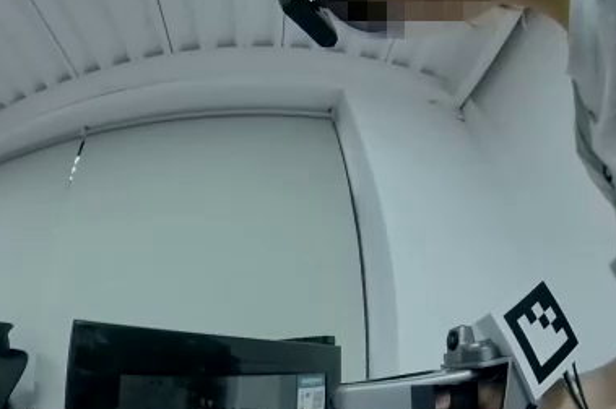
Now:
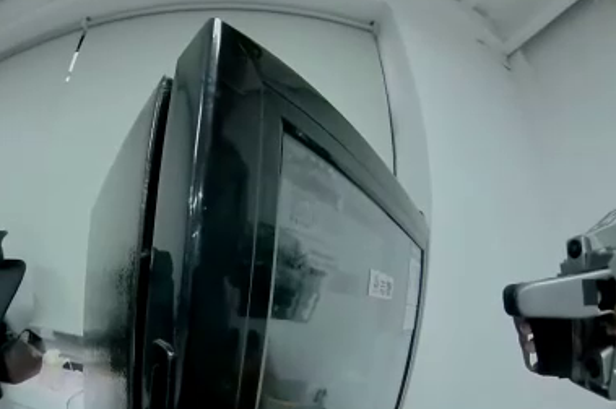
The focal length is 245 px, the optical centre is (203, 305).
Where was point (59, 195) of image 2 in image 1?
[59, 290]
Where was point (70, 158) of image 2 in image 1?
[69, 257]
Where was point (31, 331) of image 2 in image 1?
out of view
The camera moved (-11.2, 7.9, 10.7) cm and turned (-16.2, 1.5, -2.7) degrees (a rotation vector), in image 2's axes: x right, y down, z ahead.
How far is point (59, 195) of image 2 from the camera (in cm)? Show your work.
In image 1: (59, 290)
Lens distortion: too large to triangulate
Depth by eye ≈ 106.0 cm
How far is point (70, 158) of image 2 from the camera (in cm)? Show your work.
In image 1: (69, 257)
Lens distortion: too large to triangulate
Depth by eye ≈ 103.7 cm
